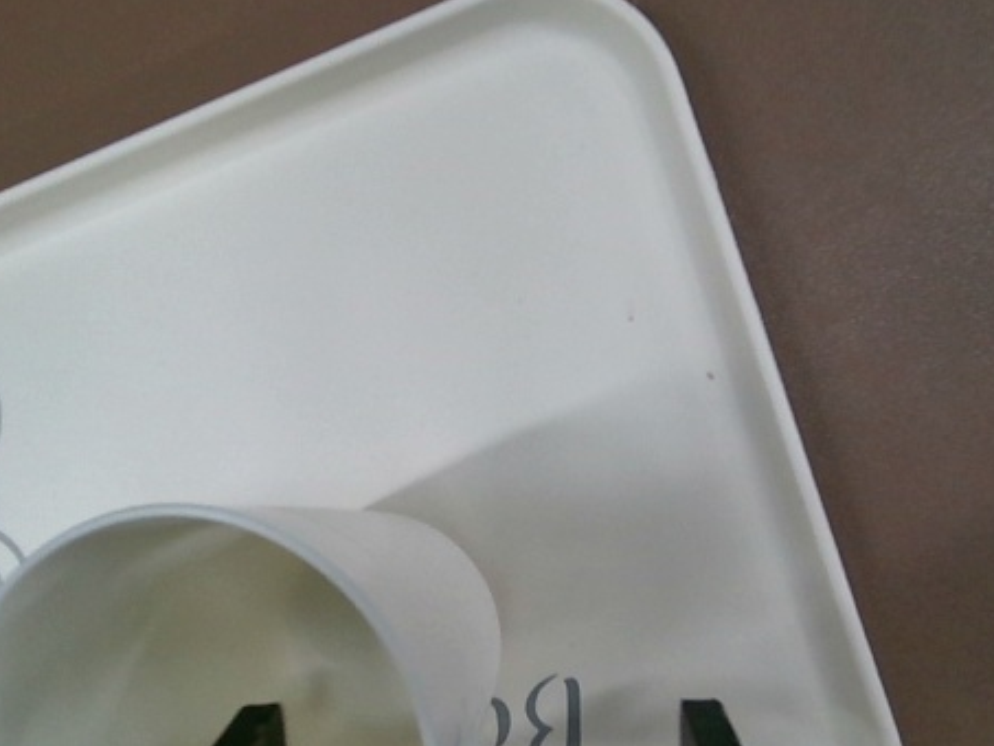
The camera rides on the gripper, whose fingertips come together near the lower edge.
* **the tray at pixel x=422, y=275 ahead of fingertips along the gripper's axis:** 0.043m.
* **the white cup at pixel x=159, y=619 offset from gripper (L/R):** Left by 0.061m.
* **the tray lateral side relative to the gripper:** Left.
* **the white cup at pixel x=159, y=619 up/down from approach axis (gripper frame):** Up by 0.022m.
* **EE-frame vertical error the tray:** Up by 0.089m.
